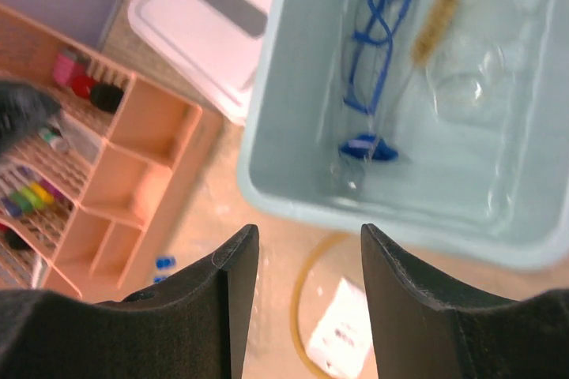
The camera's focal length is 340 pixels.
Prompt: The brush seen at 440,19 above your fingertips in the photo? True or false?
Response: true

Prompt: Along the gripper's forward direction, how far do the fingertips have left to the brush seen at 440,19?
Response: 0.268 m

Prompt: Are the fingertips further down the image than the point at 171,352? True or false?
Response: false

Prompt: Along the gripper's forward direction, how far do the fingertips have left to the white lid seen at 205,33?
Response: 0.353 m

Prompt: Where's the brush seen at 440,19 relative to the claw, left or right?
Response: right

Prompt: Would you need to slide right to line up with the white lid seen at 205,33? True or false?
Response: false

